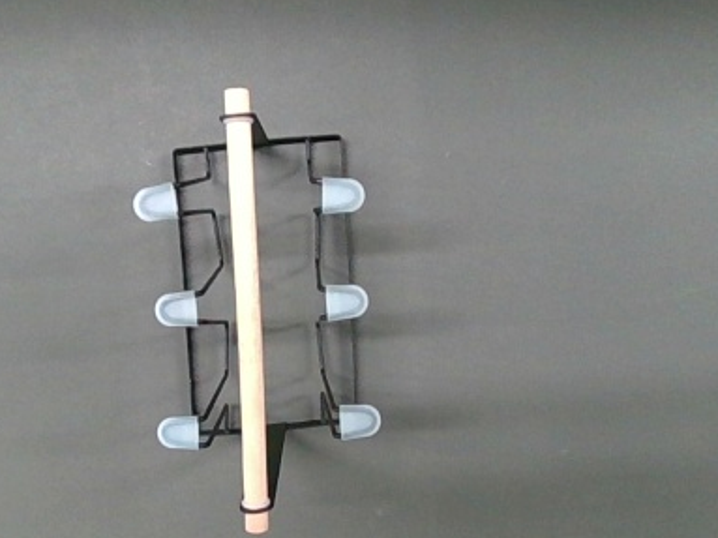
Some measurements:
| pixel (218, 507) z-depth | 57.6 centimeters. |
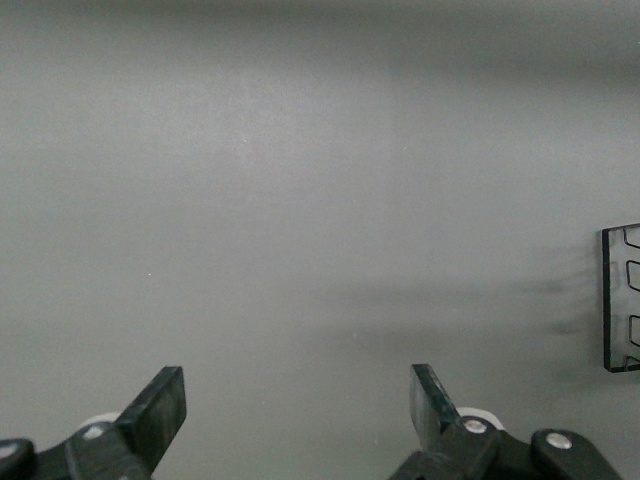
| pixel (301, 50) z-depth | 54.3 centimeters. |
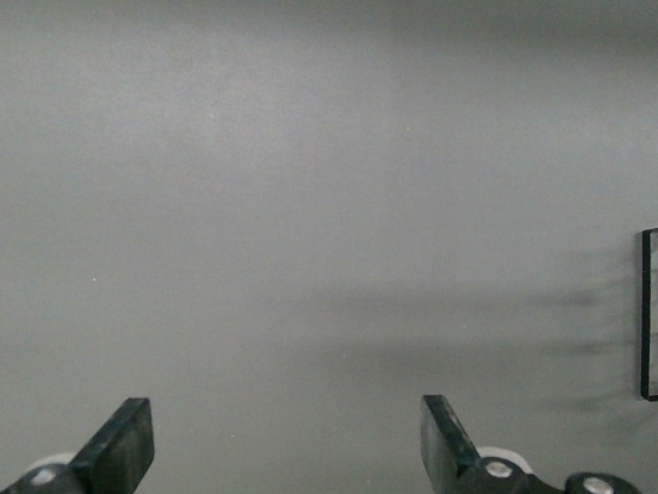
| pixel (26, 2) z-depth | 51.6 centimeters. |
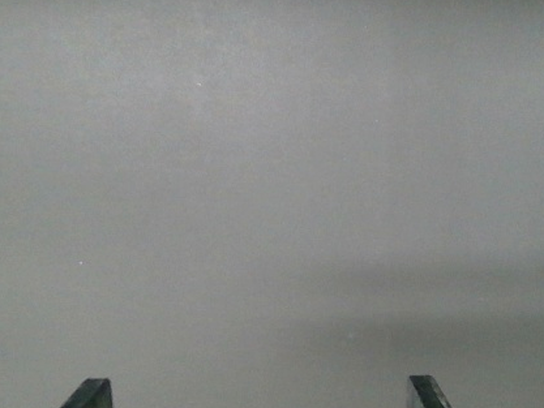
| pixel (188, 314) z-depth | 59.8 centimeters. |
